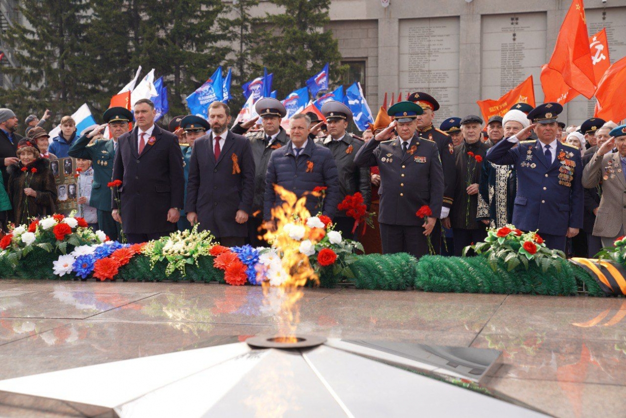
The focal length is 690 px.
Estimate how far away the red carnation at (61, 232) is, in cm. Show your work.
Edge pixels: (52, 231), (71, 231)
Real size ~ 17.8 cm
Size in the image = 71 - 52 = 19 px
Depth = focal length * real size / size in the image = 690 * 17.8 / 19 = 646.4 cm
